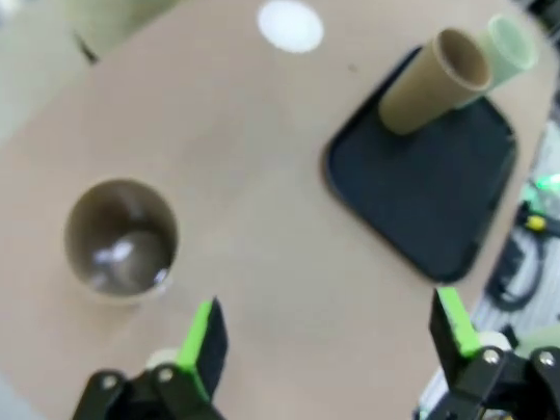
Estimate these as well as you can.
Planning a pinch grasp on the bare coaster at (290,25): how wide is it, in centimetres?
10.4 cm
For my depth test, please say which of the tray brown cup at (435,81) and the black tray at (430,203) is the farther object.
the black tray
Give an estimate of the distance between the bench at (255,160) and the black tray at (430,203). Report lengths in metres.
0.249 m
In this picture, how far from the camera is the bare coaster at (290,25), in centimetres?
53.2 cm
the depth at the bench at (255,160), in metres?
0.451 m
